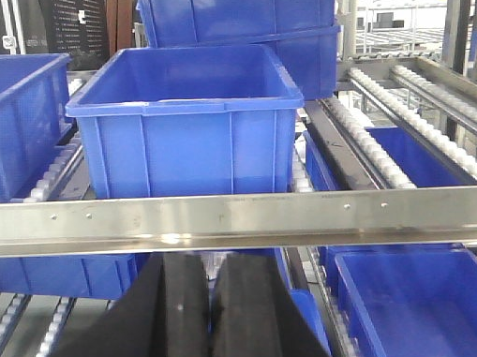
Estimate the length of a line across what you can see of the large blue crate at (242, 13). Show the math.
Physical size ≈ 43.5 cm
Edges: (141, 13), (334, 13)
Apparent size = 334 − 141 = 193 px
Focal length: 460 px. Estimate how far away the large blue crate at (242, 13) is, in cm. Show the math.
Depth = focal length × physical size / apparent size = 460 × 43.5 / 193 = 103.7 cm
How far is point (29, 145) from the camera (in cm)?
86.1
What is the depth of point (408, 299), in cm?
129.8
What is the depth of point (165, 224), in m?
0.71
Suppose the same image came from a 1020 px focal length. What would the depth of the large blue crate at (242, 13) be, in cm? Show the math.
Depth = focal length × physical size / apparent size = 1020 × 43.5 / 193 = 229.9 cm
